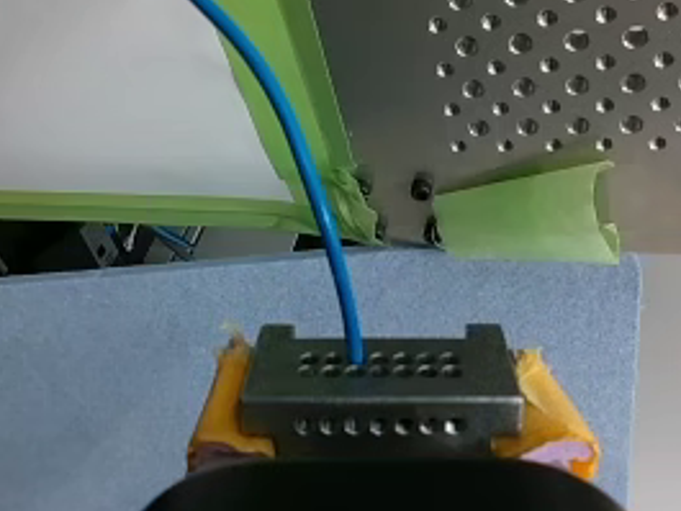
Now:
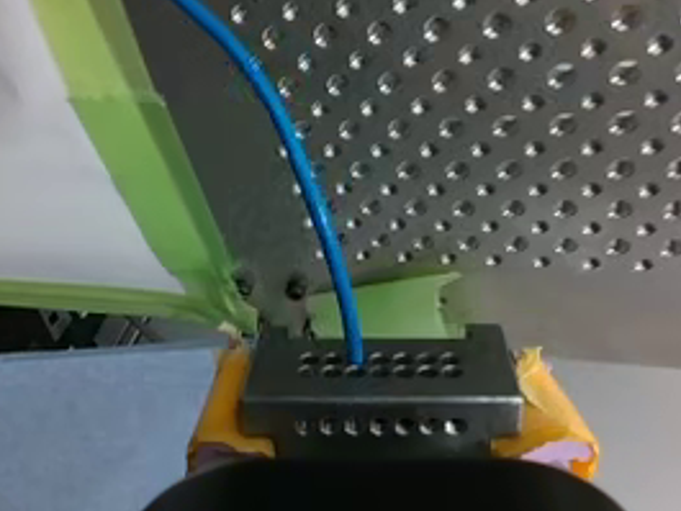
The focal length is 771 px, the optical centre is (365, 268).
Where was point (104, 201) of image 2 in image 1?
[218, 97]
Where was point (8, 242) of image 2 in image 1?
[104, 151]
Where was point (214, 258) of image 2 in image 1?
[334, 157]
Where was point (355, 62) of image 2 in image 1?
out of view
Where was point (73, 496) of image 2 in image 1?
[165, 419]
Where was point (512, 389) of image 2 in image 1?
on the gripper
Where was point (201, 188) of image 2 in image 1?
[331, 77]
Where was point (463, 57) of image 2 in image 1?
out of view
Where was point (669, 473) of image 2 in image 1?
out of view
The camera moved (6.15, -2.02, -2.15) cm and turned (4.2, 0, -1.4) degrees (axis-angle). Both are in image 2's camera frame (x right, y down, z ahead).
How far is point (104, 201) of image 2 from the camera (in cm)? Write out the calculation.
In image 1: (218, 97)
Lens distortion: small
Corrected for the turn = (218, 97) rotated by (-4.2, 0, 1.4) degrees = (223, 152)
Parallax in x = 223 - 104 = 119 px
Pixels from centre = 223 - 365 = -142 px
Depth = (focal length * move right - pixels from centre * move ahead) / parallax = (771 * 6.15 - (-142) * (-2.15)) / 119 = (4741.65 - 305.3) / 119 = 4436.35 / 119 = 37.3 cm
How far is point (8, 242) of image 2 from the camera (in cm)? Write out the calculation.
In image 1: (104, 151)
Lens distortion: small
Corrected for the turn = (104, 151) rotated by (-4.2, 0, 1.4) degrees = (108, 202)
Parallax in x = 108 - 8 = 100 px
Pixels from centre = 108 - 365 = -257 px
Depth = (focal length * move right - pixels from centre * move ahead) / parallax = (771 * 6.15 - (-257) * (-2.15)) / 100 = (4741.65 - 552.55) / 100 = 4189.1 / 100 = 41.9 cm
